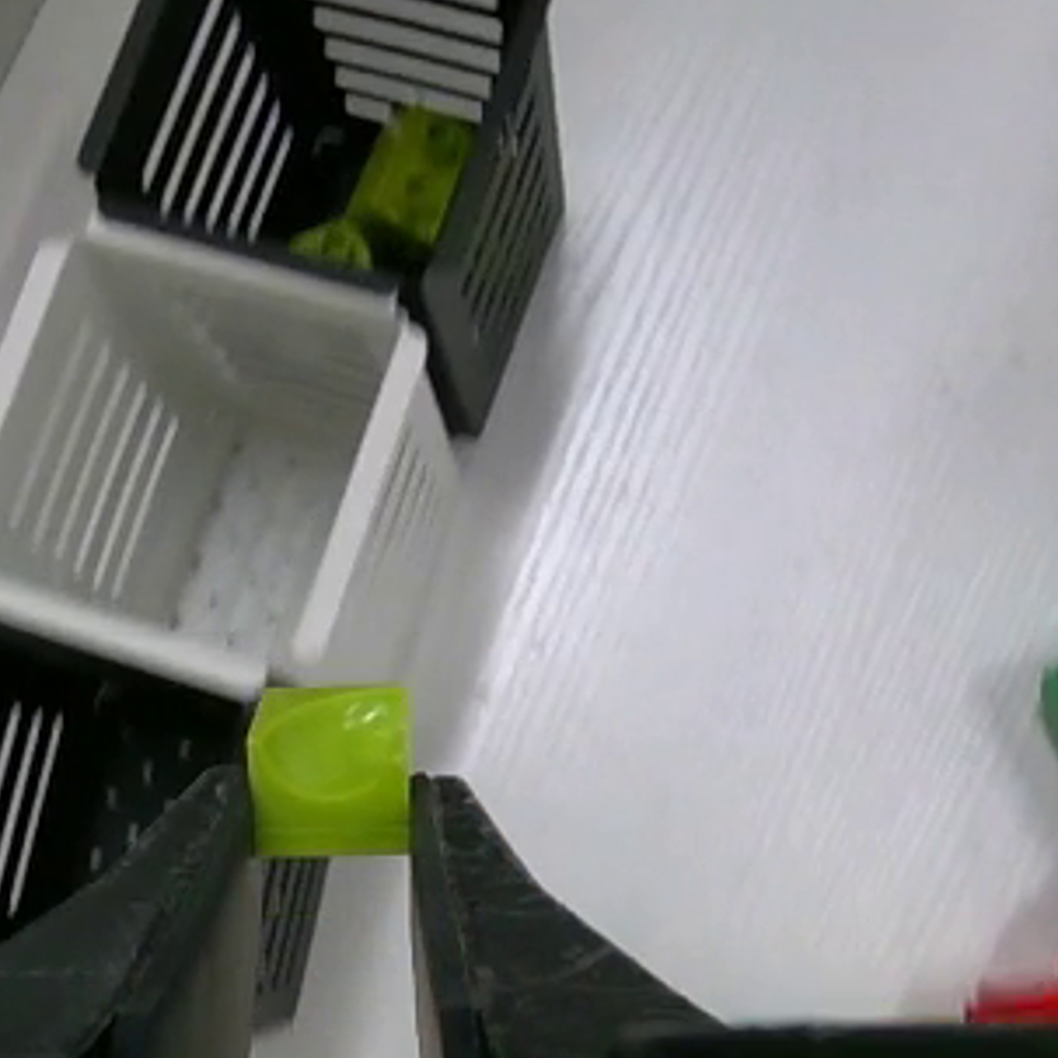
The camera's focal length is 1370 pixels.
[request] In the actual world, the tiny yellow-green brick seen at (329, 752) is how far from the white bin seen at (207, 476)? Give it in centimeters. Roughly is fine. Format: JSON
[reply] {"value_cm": 25}
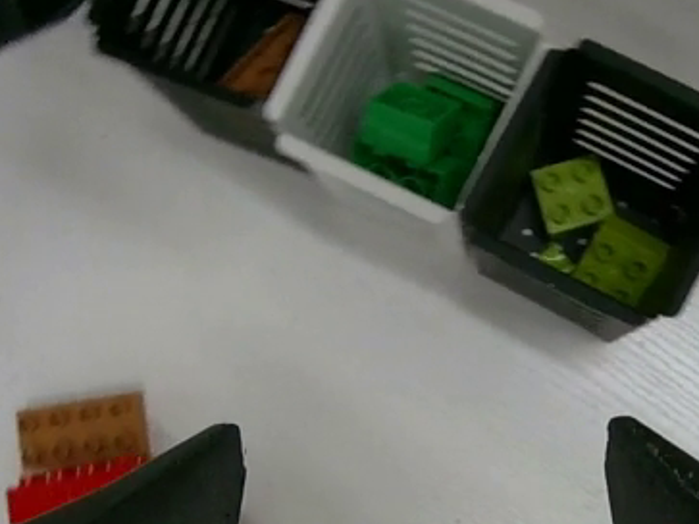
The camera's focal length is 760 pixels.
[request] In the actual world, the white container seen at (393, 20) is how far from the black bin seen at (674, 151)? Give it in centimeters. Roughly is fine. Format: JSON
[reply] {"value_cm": 13}
